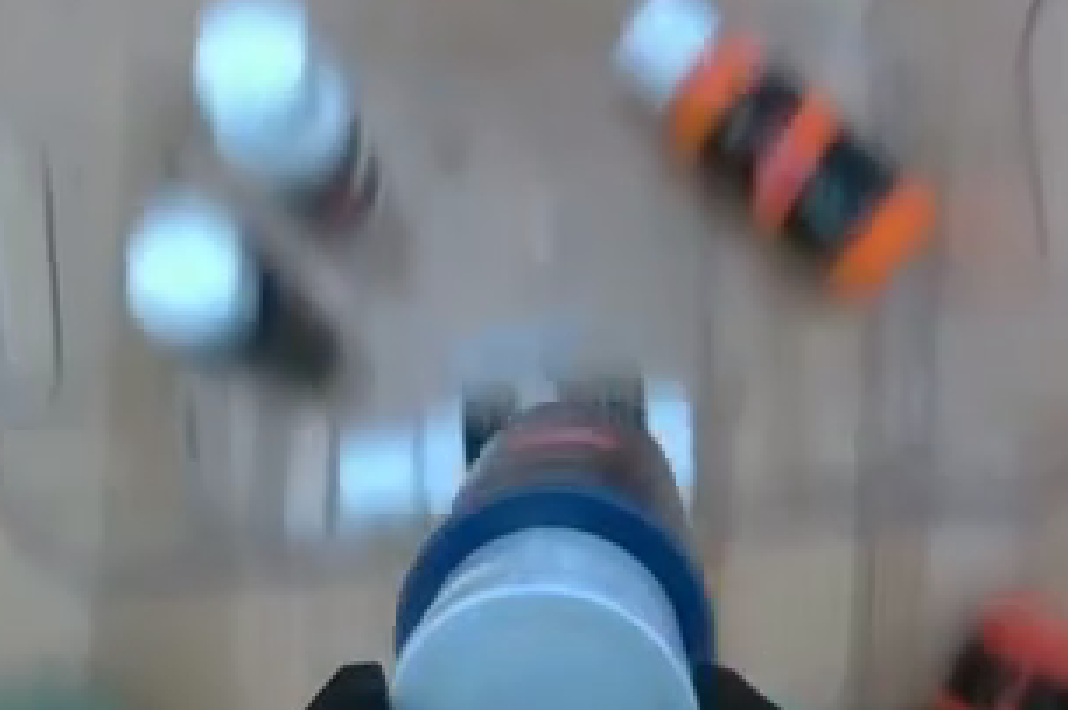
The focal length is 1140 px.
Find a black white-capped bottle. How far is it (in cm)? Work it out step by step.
Location: (218, 306)
Edges: (174, 351), (268, 267)
Span in pixels = sqrt((268 - 174)**2 + (351 - 267)**2) = 126 px
Real span ~ 3.0 cm
Distance from the camera = focal length * real span / span in pixels = 1140 * 3.0 / 126 = 27.1 cm
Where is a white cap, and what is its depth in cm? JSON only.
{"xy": [544, 687], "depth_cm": 9.0}
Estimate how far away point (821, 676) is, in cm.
33.3
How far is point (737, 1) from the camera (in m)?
0.34
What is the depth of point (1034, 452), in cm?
32.8
